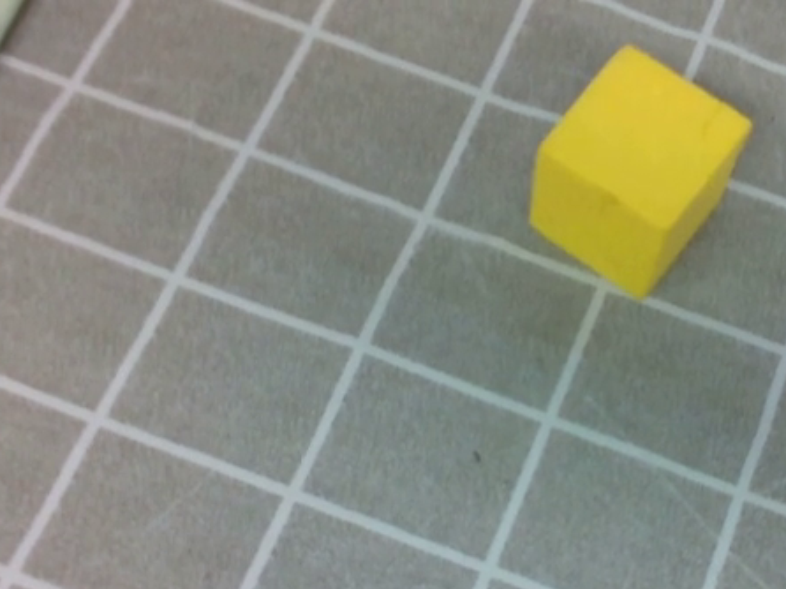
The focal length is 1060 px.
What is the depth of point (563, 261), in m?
0.27
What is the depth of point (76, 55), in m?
0.28
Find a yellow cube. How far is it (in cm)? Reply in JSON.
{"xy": [640, 168], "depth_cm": 23.8}
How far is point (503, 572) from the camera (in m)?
0.24
